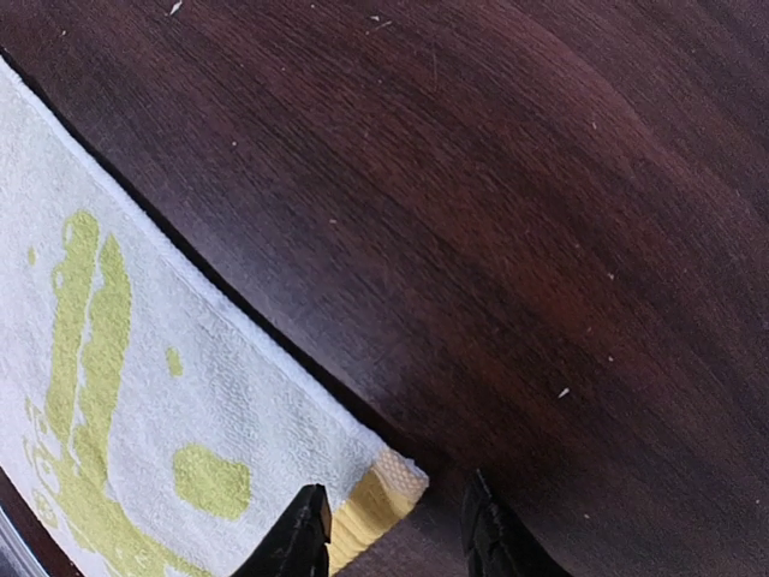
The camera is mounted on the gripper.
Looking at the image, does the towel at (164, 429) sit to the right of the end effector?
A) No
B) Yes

A

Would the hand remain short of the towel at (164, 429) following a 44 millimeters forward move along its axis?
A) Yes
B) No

B

